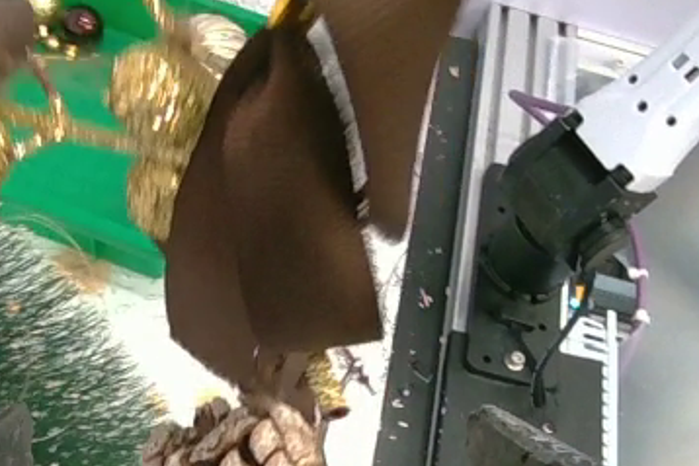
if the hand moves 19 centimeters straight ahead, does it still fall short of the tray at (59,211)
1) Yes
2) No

1)

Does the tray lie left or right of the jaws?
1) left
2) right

1)

